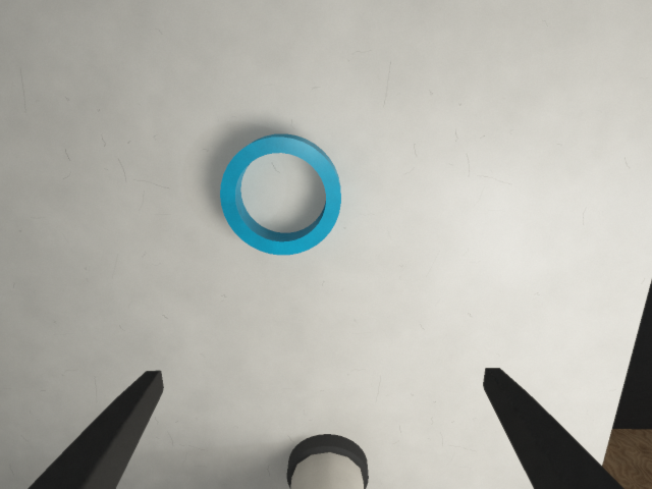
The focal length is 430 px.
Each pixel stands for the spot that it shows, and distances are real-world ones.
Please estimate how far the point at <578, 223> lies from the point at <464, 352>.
around 16.2 centimetres

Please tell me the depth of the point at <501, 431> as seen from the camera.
around 47.1 centimetres

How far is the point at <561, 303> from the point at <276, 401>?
around 30.4 centimetres

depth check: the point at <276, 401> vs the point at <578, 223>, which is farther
the point at <276, 401>

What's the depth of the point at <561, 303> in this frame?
around 41.7 centimetres

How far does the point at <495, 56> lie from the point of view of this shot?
around 34.3 centimetres

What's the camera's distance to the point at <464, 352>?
around 43.8 centimetres

